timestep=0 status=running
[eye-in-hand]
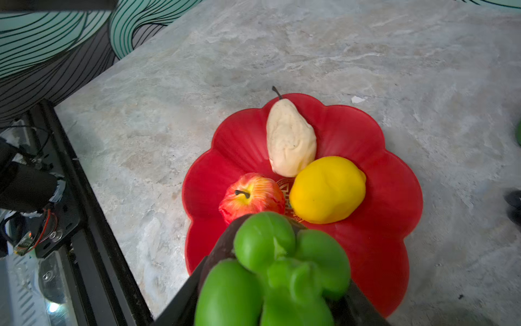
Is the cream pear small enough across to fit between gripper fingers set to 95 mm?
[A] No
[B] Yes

[B]

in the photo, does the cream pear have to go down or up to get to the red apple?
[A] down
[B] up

[A]

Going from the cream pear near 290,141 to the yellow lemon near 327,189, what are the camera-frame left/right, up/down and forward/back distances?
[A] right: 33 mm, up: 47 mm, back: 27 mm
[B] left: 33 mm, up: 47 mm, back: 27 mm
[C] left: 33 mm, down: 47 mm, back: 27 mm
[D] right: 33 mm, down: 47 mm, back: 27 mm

[D]

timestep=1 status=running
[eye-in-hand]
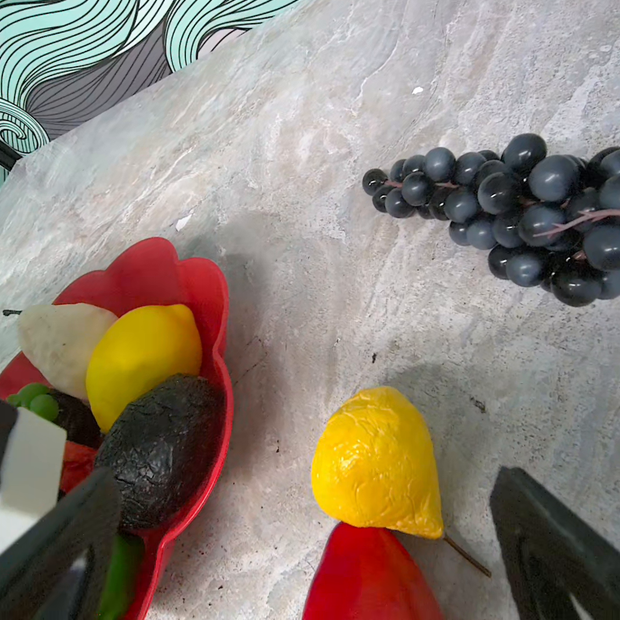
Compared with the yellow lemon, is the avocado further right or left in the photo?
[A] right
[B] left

[B]

